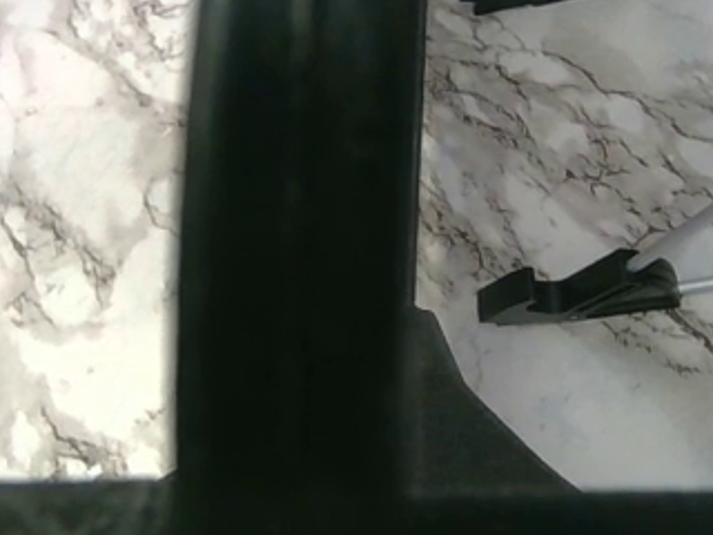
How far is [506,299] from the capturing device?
1.067 feet

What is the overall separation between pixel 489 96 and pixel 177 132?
16.0 cm

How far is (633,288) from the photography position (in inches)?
12.15

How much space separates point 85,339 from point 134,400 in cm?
4.3

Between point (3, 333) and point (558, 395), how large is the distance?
26.9 cm

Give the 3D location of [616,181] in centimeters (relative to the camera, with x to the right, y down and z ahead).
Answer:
(10.5, -3.5, 34.7)

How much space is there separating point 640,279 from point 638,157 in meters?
0.064

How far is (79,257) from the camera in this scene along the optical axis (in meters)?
0.436

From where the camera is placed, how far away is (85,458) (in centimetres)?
39.4

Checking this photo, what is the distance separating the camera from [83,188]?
450 millimetres

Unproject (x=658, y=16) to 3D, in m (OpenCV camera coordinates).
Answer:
(0.131, -0.109, 0.365)

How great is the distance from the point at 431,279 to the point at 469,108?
0.081 metres

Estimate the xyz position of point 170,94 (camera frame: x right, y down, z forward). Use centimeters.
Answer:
(-9.5, -8.9, 45.2)

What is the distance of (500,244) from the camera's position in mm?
357

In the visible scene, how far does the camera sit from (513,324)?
1.121ft

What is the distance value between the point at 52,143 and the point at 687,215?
323 mm

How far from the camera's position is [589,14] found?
37.8 centimetres

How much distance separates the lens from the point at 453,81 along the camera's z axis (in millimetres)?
392
